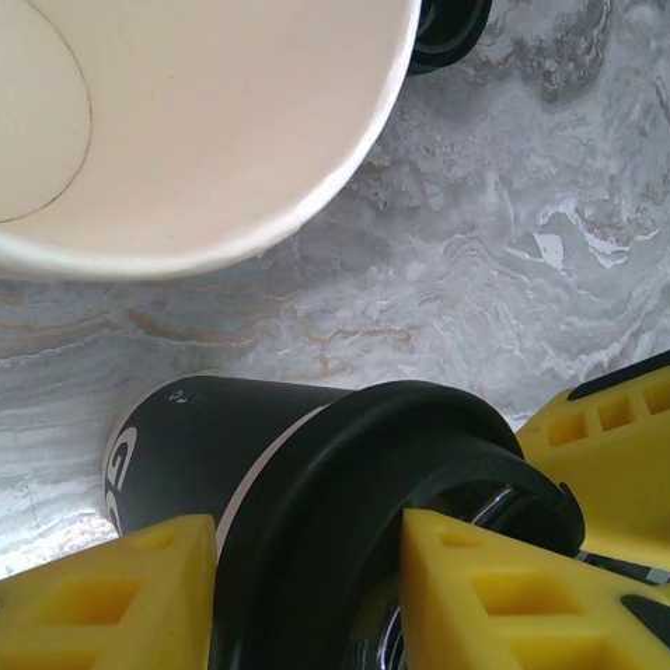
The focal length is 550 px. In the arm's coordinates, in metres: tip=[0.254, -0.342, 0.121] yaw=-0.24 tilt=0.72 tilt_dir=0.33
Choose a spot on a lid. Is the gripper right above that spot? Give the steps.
Lid: at (342, 491)
Where the gripper would land: (300, 544)
Offset right in the image ≈ 0.007 m
Offset up in the image ≈ 0.008 m
Image right, in the arm's axes = (cos(yaw), sin(yaw)) = (cos(-0.24), sin(-0.24)) = (0.971, -0.238)
Image up, in the arm's axes = (-sin(yaw), cos(yaw)) = (0.238, 0.971)
Move = offset right × image right + offset up × image up = 0.007 × (0.971, -0.238) + 0.008 × (0.238, 0.971) = (0.009, 0.006) m
Goal = tip + move = (0.254, -0.342) + (0.009, 0.006) = (0.263, -0.336) m
Length of the move = √(0.009² + 0.006²) = 0.011 m
Lined up (within 0.02 m)? 0.011 < 0.02, so yes
